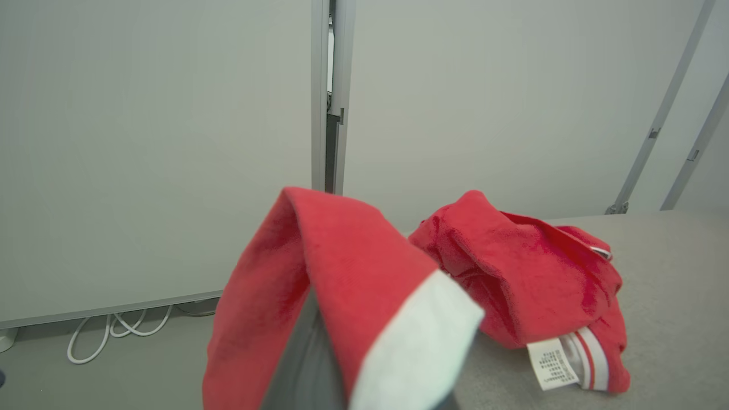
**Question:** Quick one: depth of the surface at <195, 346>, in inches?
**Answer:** I'd say 23.9in.

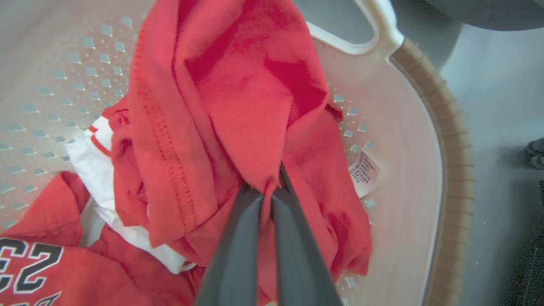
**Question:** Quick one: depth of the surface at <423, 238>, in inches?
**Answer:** I'd say 3.6in.

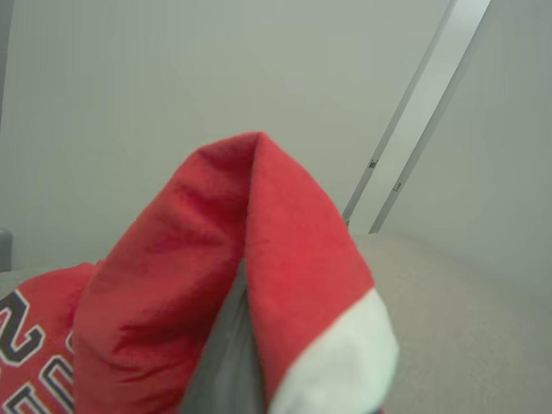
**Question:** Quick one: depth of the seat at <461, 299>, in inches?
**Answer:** I'd say 19.4in.

